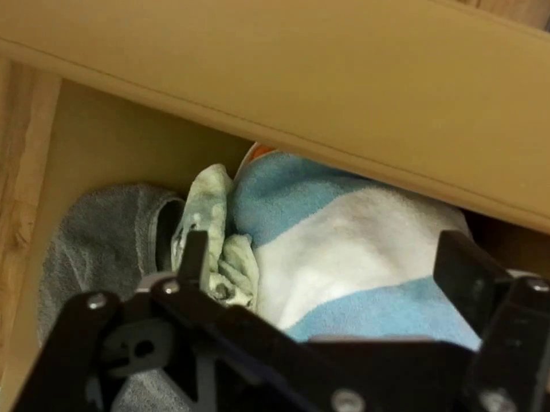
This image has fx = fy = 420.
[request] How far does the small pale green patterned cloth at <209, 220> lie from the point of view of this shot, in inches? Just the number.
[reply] 15.7
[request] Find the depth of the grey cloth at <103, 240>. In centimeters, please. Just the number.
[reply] 43.7
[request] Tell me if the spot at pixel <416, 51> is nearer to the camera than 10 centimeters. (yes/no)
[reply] no
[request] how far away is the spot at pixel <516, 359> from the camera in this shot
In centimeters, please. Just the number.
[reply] 8.5
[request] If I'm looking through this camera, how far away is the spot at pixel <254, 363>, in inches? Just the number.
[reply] 3.2
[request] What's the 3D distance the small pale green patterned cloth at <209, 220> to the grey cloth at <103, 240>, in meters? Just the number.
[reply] 0.127
